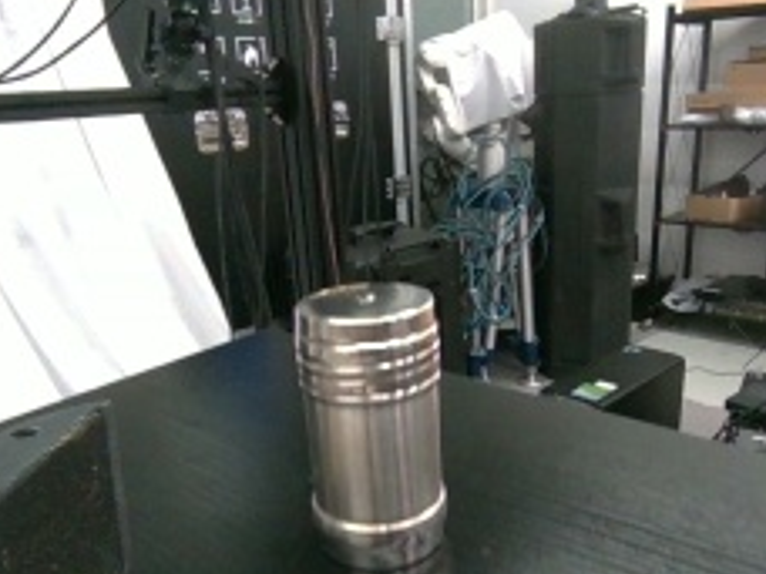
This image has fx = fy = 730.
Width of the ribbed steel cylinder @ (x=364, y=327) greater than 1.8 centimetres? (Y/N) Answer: Y
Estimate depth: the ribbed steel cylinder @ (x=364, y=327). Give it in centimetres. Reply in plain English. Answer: In this image, the depth of the ribbed steel cylinder @ (x=364, y=327) is roughly 19.3 centimetres.
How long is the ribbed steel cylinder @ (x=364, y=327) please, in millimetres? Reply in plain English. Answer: Along its longest axis, the ribbed steel cylinder @ (x=364, y=327) measures 85 millimetres.
